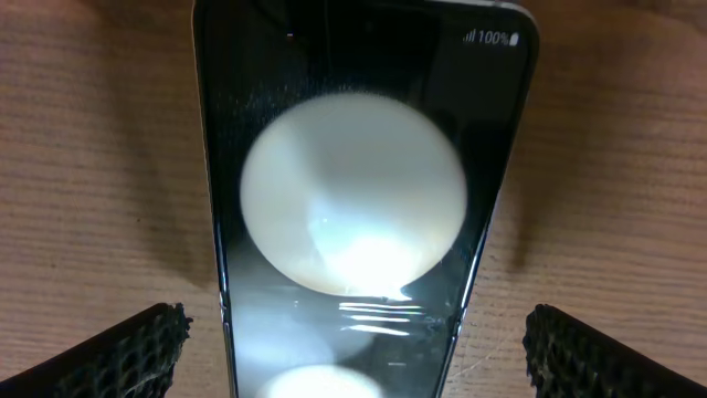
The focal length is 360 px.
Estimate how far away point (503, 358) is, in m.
0.122
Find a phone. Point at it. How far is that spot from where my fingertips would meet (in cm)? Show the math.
Where the fingertips would meet: pixel (352, 326), depth ≈ 9.5 cm
Phone: pixel (354, 199), depth ≈ 8.7 cm
Ahead = object depth - fingertip depth = 8.7 - 9.5 = -0.8 cm
Right of the fingertips ≈ 0.0 cm
Down from the fingertips ≈ -3.4 cm
Straight-line distance = √(ahead² + right² + down²) = √((-0.8)² + 0.0² + (-3.4)²) = 3.5 cm
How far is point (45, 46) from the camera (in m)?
0.080
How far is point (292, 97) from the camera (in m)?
0.077
